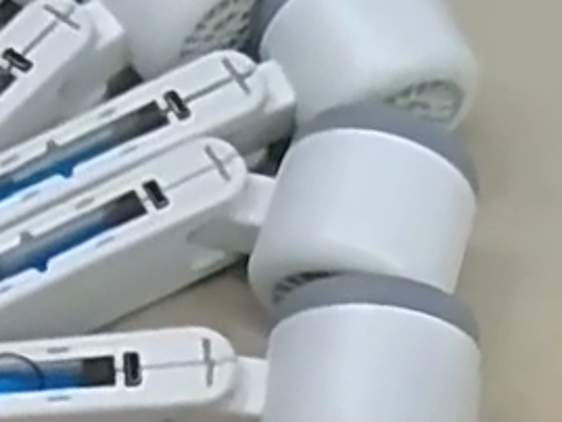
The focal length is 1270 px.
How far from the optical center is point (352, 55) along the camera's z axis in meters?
0.397

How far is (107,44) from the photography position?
0.403 m

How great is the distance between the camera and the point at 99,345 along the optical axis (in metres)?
0.342

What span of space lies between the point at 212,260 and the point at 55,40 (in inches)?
3.26

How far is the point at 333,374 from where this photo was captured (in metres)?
0.336

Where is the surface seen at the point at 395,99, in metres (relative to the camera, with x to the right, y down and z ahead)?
(0.034, -0.033, 0.390)

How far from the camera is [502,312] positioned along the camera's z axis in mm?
403

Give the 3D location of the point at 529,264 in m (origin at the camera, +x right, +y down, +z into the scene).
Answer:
(0.079, 0.017, 0.413)

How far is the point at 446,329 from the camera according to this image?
1.115 ft

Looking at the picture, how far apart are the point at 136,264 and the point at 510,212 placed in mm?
128

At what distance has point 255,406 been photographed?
342 millimetres

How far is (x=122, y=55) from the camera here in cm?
41.1

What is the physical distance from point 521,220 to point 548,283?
0.024 meters

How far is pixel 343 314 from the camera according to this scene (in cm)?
33.9

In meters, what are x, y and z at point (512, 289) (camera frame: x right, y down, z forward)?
(0.073, 0.025, 0.407)
